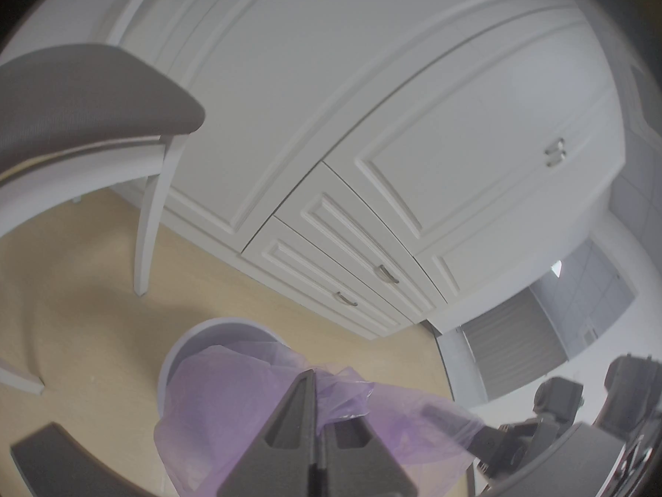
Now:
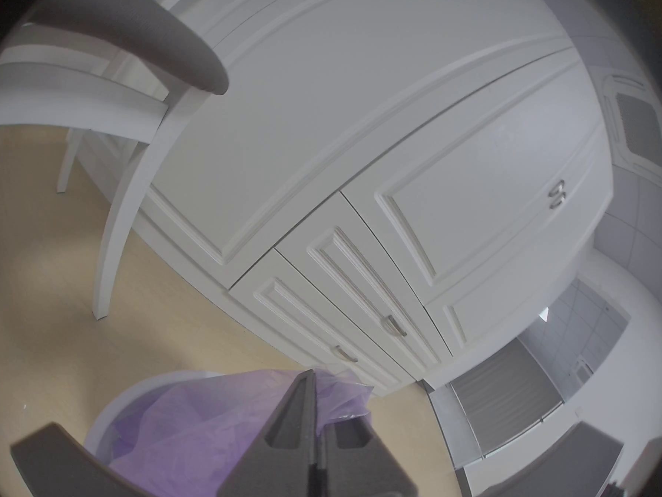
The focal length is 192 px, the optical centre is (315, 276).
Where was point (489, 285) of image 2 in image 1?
[479, 238]
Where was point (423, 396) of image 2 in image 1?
[430, 339]
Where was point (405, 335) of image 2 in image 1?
[398, 282]
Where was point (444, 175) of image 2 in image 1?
[424, 137]
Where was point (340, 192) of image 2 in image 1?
[322, 161]
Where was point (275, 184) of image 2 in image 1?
[266, 162]
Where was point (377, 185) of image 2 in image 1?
[356, 152]
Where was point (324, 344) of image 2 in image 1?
[326, 291]
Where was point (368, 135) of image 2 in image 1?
[343, 107]
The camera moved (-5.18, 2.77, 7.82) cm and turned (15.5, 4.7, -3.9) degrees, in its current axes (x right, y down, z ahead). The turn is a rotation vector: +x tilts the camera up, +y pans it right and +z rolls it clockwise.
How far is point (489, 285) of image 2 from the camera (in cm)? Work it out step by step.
In image 1: (479, 238)
Lens distortion: too large to triangulate
Depth by eye ≈ 47.1 cm
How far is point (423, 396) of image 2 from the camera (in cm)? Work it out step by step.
In image 1: (430, 339)
Lens distortion: too large to triangulate
Depth by eye ≈ 165.5 cm
